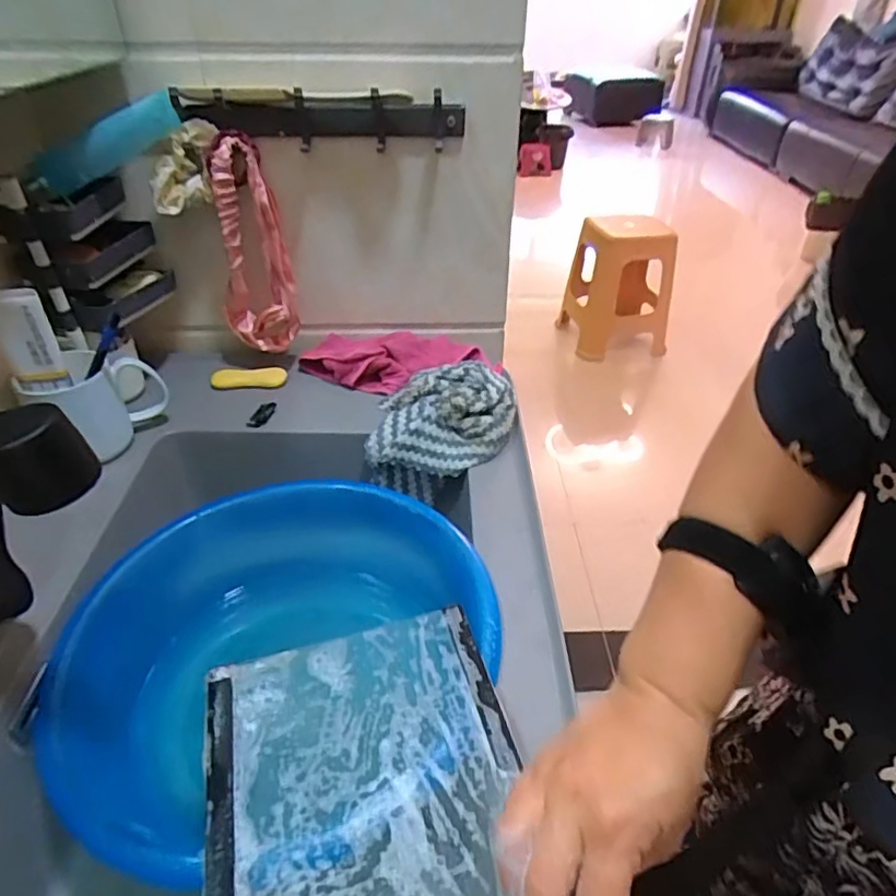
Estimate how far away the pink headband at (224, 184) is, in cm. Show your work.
Endpoints: (237, 133), (266, 352)
Real size ≈ 24.8 cm
Size in the image = √((266 − 237)² + (352 − 133)²) = 221 px
Focal length ≈ 630 px
Depth = focal length × real size / size in the image = 630 × 24.8 / 221 = 70.7 cm
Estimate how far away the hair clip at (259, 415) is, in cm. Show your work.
Endpoints: (274, 401), (251, 428)
Real size ≈ 3.9 cm
Size in the image = √((274 − 251)² + (428 − 401)²) = 35 px
Depth = focal length × real size / size in the image = 630 × 3.9 / 35 = 70.2 cm
